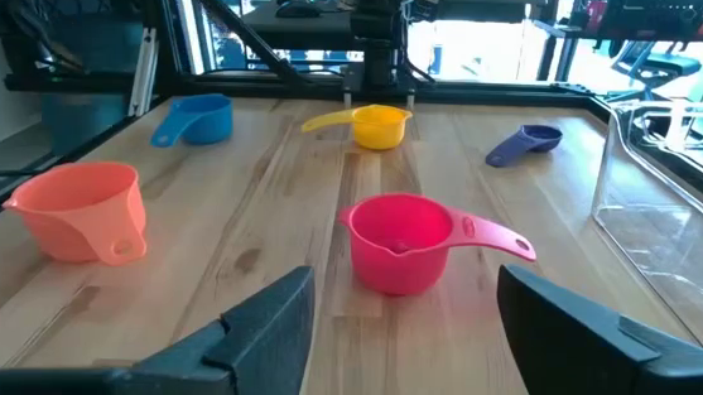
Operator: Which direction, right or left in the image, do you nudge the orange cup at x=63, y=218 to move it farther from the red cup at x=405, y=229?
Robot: left
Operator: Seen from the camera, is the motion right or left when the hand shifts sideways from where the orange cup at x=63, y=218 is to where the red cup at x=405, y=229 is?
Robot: right
